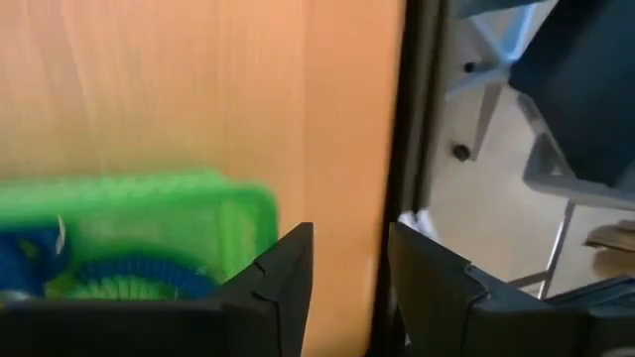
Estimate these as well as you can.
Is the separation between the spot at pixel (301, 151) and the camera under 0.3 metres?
yes
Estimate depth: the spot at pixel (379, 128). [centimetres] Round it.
17 centimetres
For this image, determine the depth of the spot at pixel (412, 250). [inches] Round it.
3 inches
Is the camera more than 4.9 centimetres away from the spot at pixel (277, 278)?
yes
